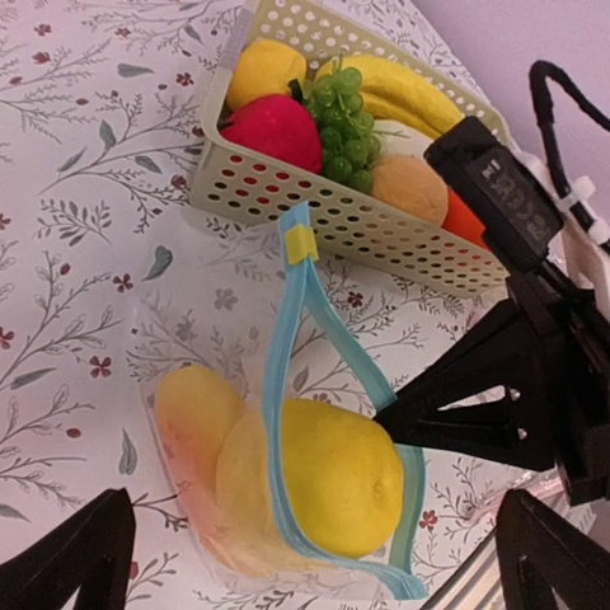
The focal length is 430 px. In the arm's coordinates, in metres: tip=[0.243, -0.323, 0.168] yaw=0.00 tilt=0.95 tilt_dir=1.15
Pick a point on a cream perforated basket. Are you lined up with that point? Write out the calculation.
Cream perforated basket: pixel (243, 184)
Spot straight below the gripper: (180, 484)
Gap right in the image ≈ 0.015 m
Gap up in the image ≈ 0.177 m
Image right, in the arm's axes = (cos(yaw), sin(yaw)) = (cos(0.00), sin(0.00)) = (1.000, 0.000)
Image up, in the arm's axes = (-sin(yaw), cos(yaw)) = (0.000, 1.000)
Move = gap right × image right + gap up × image up = 0.015 × (1.000, 0.000) + 0.177 × (0.000, 1.000) = (0.015, 0.177) m
Target = tip + move = (0.243, -0.323) + (0.015, 0.177) = (0.258, -0.146) m
Distance to move = √(0.015² + 0.177²) = 0.178 m
Lined up (within 0.02 m)? 0.178 ≥ 0.02, so no
